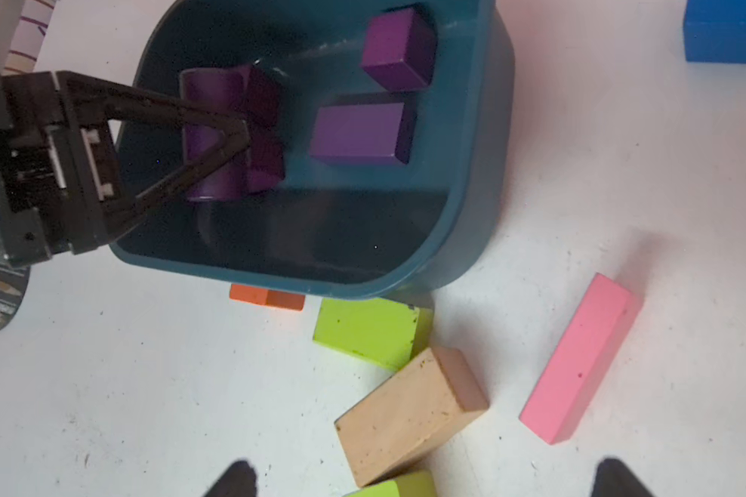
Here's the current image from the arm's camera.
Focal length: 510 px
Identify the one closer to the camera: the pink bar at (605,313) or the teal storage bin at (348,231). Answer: The pink bar.
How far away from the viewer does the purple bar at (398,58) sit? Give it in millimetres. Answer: 266 mm.
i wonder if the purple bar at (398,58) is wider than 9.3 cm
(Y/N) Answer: N.
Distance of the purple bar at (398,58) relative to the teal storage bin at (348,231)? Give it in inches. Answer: 3.7 in.
